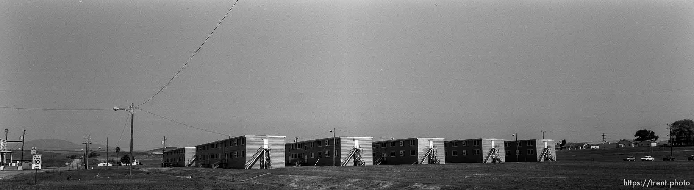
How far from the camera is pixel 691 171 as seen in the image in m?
38.9

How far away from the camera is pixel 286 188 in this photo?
3195 centimetres

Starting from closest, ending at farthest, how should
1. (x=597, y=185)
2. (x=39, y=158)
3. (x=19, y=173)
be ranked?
(x=597, y=185)
(x=39, y=158)
(x=19, y=173)

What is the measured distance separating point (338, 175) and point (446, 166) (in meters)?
23.0

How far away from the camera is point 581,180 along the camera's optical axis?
31.3 m

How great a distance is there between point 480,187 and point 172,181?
76.4ft

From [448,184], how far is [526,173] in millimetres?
13122

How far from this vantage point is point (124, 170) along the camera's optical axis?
78.6m

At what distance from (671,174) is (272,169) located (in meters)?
44.0

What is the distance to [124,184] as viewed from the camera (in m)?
33.3

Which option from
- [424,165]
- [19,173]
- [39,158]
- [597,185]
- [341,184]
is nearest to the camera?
[597,185]

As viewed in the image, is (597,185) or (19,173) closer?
(597,185)

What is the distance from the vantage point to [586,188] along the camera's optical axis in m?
26.6

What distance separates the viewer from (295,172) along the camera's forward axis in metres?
53.1

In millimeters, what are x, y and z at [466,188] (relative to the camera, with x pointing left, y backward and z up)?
(-7295, -29531, -5723)

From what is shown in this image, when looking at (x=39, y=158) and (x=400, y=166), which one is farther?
(x=400, y=166)

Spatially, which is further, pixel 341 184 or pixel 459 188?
pixel 341 184

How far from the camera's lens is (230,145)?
75.8 meters

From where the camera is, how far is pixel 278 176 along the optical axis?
49.3 metres

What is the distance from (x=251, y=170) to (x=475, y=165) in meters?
30.9

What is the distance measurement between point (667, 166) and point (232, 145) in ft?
185

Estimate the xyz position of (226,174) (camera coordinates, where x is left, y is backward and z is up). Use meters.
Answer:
(14.45, -57.84, -9.50)

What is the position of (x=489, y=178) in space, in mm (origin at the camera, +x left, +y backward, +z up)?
(-10905, -37031, -6405)
